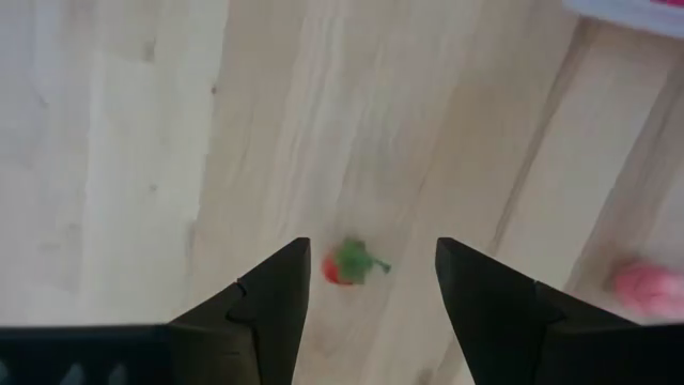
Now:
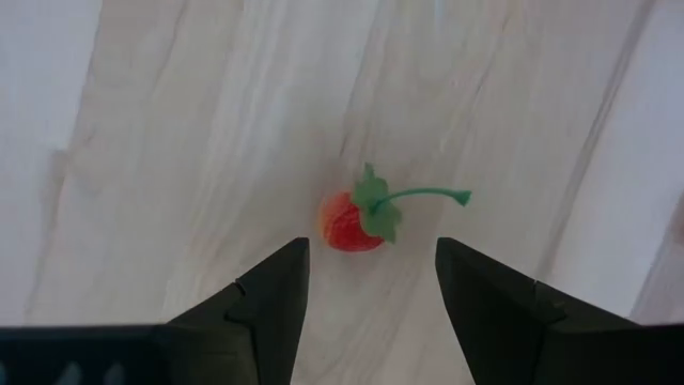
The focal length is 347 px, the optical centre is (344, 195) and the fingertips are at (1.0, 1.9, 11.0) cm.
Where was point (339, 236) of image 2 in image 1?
[335, 276]
